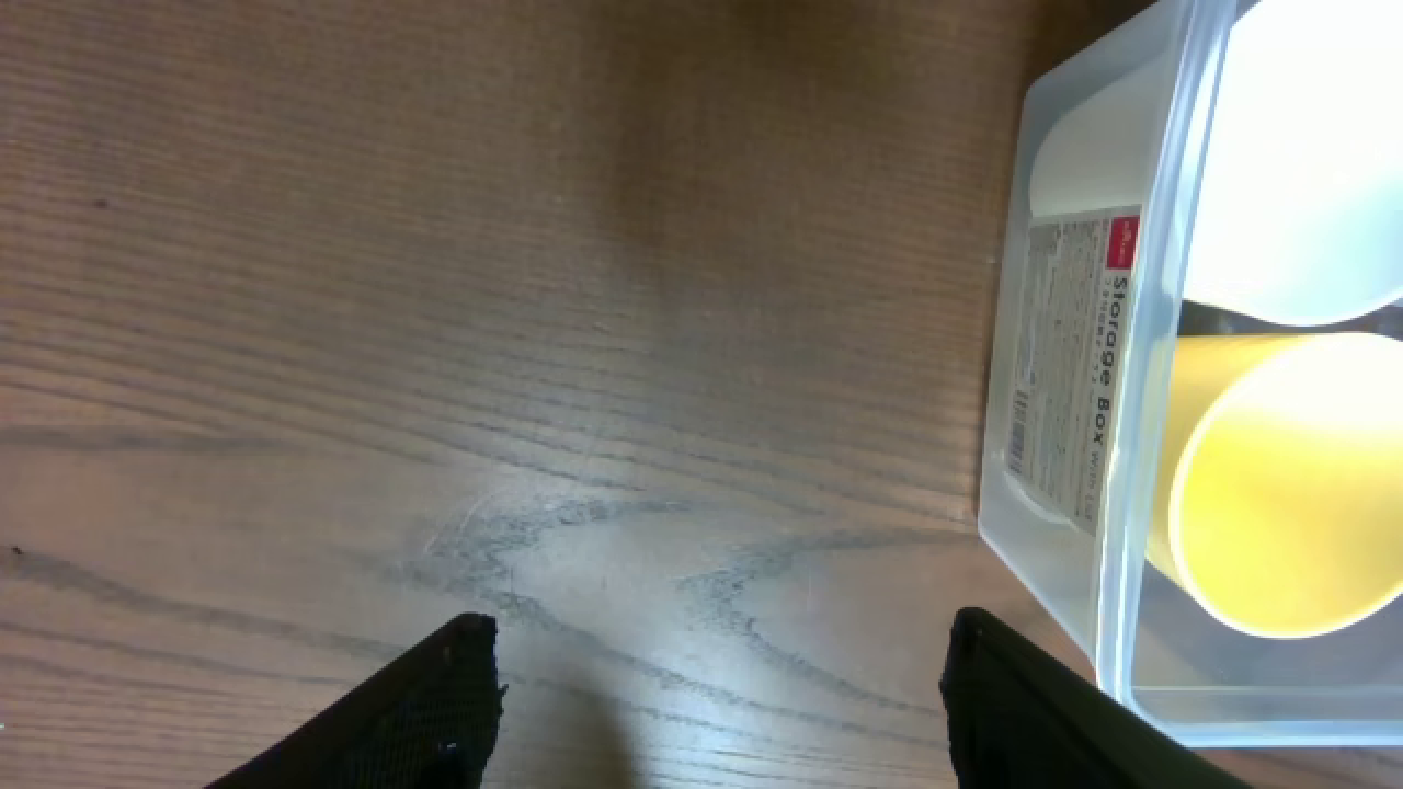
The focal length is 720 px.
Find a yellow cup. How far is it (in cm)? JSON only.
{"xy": [1279, 494], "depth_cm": 19.8}
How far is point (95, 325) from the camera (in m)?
0.227
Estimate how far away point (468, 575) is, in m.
0.253
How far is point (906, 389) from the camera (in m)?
0.252
